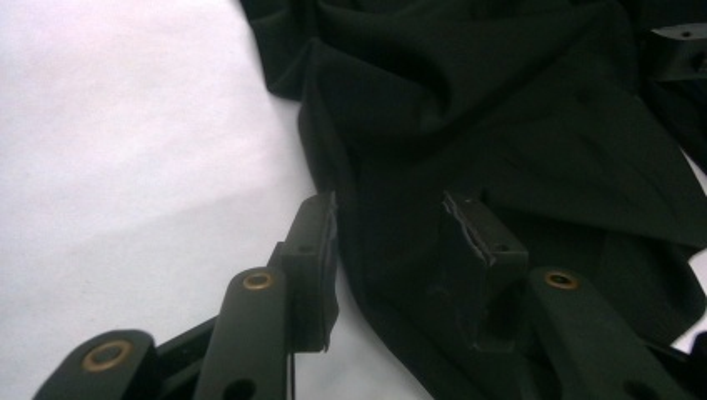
In camera coordinates, pixel (x=476, y=132) has a depth of 14.9 cm.
Pixel (x=137, y=159) lies at roughly 11.3 cm from the camera.
Pixel (x=40, y=270) appears at a camera distance of 9.7 cm.
